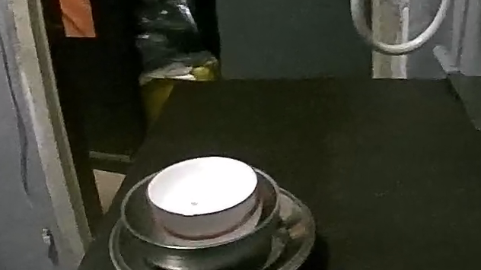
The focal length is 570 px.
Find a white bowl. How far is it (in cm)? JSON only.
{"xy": [201, 198], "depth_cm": 42.5}
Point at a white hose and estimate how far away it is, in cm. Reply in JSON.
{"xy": [420, 40], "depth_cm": 94.8}
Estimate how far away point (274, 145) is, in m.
0.658
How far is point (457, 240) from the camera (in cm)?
48.2
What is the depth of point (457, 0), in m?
0.939
